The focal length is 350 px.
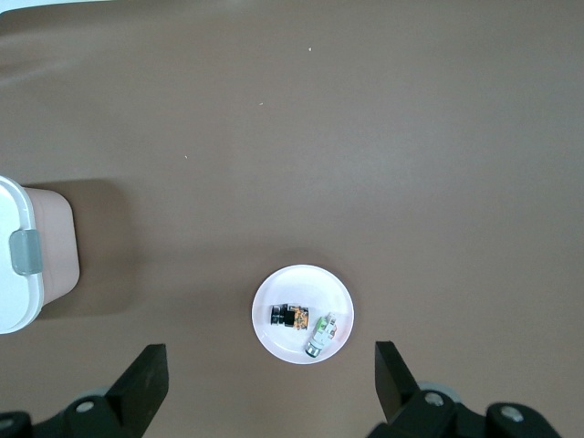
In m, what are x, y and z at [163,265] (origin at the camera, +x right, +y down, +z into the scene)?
(-0.245, 0.084, 0.664)

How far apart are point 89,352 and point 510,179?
0.85 m

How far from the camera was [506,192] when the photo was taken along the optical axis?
632 mm

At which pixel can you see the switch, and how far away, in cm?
(290,316), 63.3 cm

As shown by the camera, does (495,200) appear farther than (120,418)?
Yes

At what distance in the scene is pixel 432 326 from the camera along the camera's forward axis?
0.65 meters

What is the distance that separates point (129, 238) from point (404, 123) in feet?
1.81

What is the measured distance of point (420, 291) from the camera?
0.65 meters

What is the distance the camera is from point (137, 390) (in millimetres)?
120

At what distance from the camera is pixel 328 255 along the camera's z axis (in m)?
0.65

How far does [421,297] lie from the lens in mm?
650

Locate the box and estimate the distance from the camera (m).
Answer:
[18, 275], 0.510 m

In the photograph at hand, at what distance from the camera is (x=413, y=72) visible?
62.4cm

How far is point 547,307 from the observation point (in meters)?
0.64

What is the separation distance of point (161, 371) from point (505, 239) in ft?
2.17

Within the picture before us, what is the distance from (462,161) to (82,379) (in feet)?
2.72

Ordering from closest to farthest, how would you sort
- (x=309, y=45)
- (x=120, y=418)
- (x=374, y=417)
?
(x=120, y=418)
(x=309, y=45)
(x=374, y=417)

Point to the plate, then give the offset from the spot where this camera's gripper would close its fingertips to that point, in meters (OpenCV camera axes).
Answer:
(284, 342), offset (-0.007, 0.168, 0.493)

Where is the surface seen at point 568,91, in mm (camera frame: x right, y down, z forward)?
(485, -227, 617)

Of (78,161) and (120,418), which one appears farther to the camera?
(78,161)
